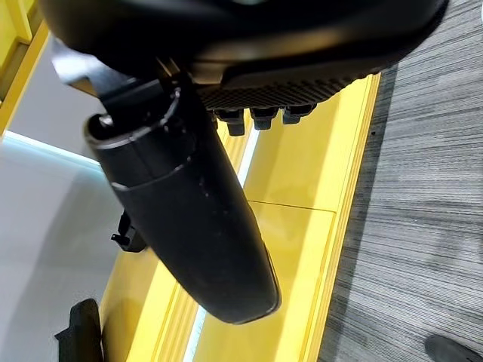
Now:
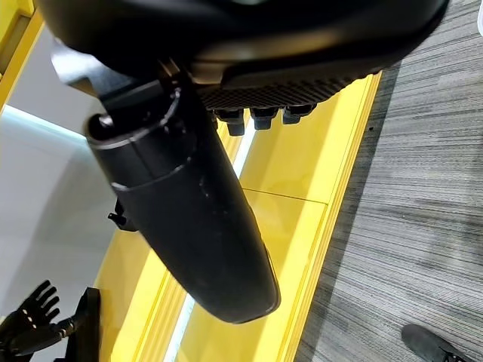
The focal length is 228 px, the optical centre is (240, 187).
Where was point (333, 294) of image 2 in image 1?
[348, 307]
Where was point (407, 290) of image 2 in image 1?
[426, 299]
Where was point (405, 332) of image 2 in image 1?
[429, 344]
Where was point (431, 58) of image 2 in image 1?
[428, 59]
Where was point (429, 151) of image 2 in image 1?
[436, 152]
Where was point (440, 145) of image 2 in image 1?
[446, 146]
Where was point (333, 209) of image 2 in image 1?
[342, 216]
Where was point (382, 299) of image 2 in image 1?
[401, 310]
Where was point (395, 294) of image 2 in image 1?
[415, 303]
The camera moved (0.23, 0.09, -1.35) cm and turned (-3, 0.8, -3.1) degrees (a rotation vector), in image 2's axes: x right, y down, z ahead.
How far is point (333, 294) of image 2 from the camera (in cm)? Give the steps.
Same point in image 1: (348, 307)
Lens distortion: small
Corrected for the turn = (348, 307) rotated by (3, -0.8, 3.1) degrees = (335, 297)
Parallax in y = 297 - 294 = 3 px, too small to triangulate
Estimated depth ≈ 72.4 cm
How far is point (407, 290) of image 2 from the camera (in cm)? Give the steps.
Same point in image 1: (426, 299)
Lens distortion: small
Corrected for the turn = (426, 299) rotated by (3, -0.8, 3.1) degrees = (411, 293)
Parallax in x = 411 - 407 = 4 px, too small to triangulate
Estimated depth ≈ 59.0 cm
